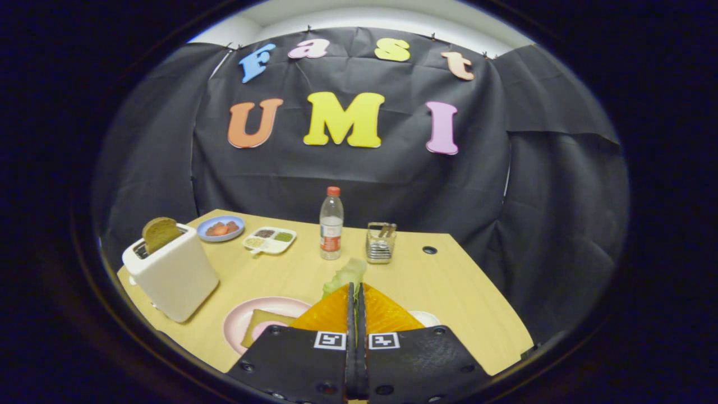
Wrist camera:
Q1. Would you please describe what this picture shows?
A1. A gripper with orange fingers reaches over a light wooden table set with food, dishes and a white appliance, in front of black curtains decorated with colourful letters.

Q2. In this picture, how far from the camera is the metal holder at (381, 245)? Reply in plain English.
A2. Depth: 0.509 metres.

Q3. the depth at the white divided dish at (270, 240)? Reply in plain English.
A3. I'd estimate 0.545 metres.

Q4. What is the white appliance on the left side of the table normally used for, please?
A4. Toasting bread.

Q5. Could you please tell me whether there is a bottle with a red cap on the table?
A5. Yes, a bottle with a red cap is standing on the table.

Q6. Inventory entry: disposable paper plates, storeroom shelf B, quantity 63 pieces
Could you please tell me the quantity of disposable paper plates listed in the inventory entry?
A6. 63 pieces.

